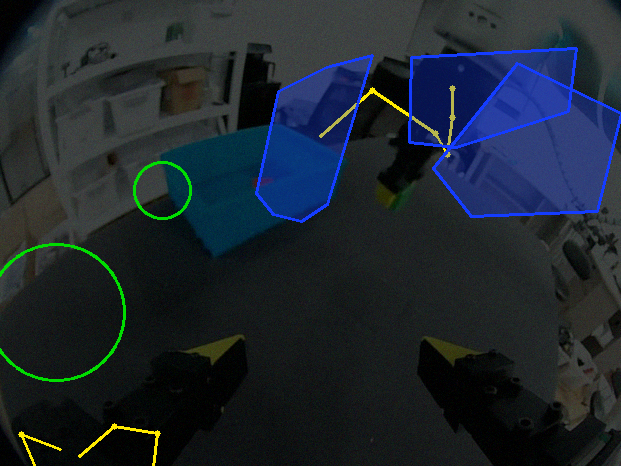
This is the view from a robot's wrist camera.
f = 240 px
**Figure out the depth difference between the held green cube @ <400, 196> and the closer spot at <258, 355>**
The distance from the camera to the held green cube @ <400, 196> exceeds that to the spot at <258, 355> by 0.058 m.

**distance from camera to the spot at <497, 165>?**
The spot at <497, 165> sits 2.037 m from the camera.

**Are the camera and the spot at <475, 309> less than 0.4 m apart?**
Yes.

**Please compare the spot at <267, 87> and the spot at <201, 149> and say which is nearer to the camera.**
For the spot at <267, 87> versus the spot at <201, 149>, closer to the camera is the spot at <201, 149>.

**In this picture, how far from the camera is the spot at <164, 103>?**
In camera coordinates, the spot at <164, 103> has a depth of 1.043 m.

